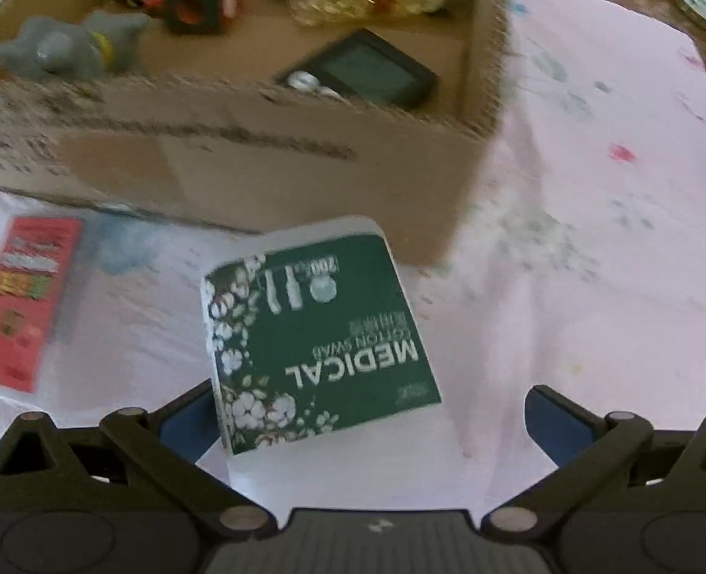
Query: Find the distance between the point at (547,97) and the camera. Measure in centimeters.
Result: ~21.9 centimeters
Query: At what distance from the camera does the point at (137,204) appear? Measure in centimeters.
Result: ~16.7 centimeters
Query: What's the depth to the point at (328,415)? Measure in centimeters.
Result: ~10.5 centimeters
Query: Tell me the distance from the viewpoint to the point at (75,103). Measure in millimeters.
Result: ~115 millimeters
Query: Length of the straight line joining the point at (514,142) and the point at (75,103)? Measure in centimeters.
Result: ~18.8 centimeters
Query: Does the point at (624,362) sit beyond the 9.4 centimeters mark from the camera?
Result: yes
